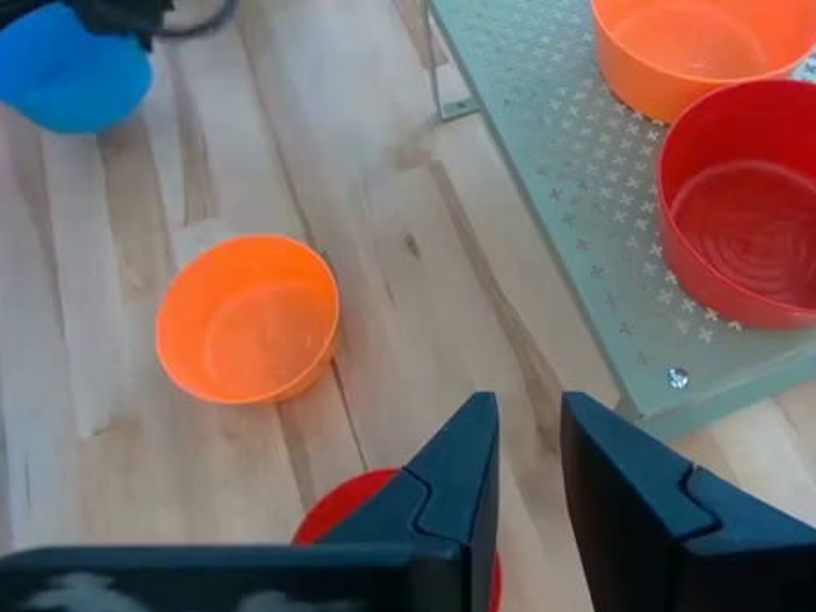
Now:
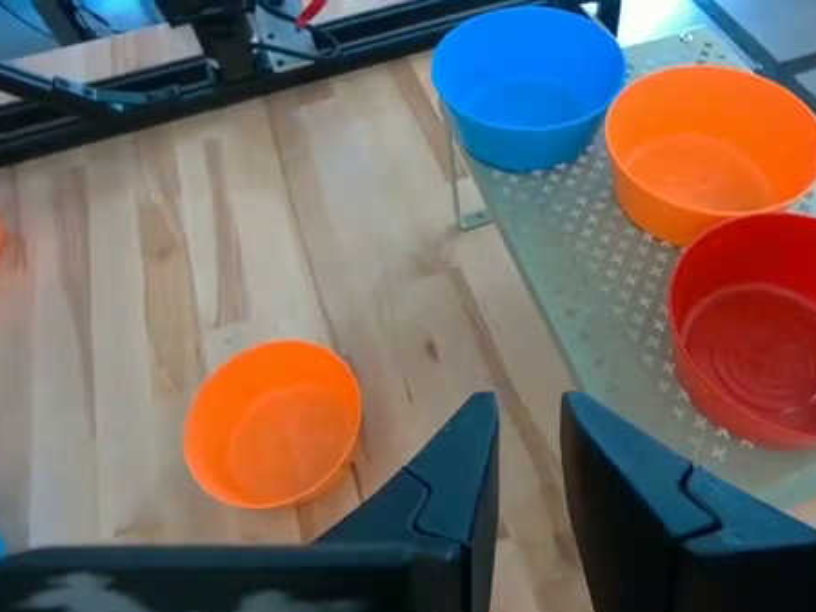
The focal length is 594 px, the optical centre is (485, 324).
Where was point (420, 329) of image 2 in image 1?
[399, 225]
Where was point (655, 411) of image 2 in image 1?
[640, 293]
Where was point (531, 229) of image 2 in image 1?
[513, 106]
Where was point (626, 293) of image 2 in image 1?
[613, 173]
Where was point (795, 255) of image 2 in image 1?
[793, 127]
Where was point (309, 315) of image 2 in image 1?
[283, 211]
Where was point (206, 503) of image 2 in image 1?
[184, 402]
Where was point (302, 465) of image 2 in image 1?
[281, 363]
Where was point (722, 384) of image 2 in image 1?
[711, 265]
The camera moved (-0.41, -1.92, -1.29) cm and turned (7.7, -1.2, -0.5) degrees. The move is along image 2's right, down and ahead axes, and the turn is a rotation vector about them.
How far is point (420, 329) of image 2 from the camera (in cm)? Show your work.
In image 1: (399, 225)
Lens distortion: small
Corrected for the turn = (399, 225) rotated by (-7.7, 1.2, 0.5) degrees = (413, 305)
Shift in y = 305 − 329 = -24 px
Pixels from centre = 305 − 324 = -19 px
Depth = (focal length × move down − pixels from centre × move ahead) ÷ shift = (594 × (-1.92) − (-19) × (-1.29)) ÷ (-24) = (-1140.48 − 24.51) ÷ (-24) = -1164.99 ÷ (-24) = 48.5 cm
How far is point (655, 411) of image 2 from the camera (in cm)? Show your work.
In image 1: (640, 293)
Lens distortion: small
Corrected for the turn = (640, 293) rotated by (-7.7, 1.2, 0.5) degrees = (654, 374)
Shift in y = 374 − 411 = -37 px
Pixels from centre = 374 − 324 = 50 px
Depth = (focal length × move down − pixels from centre × move ahead) ÷ shift = (594 × (-1.92) − 50 × (-1.29)) ÷ (-37) = (-1140.48 − (-64.5)) ÷ (-37) = -1075.98 ÷ (-37) = 29.1 cm
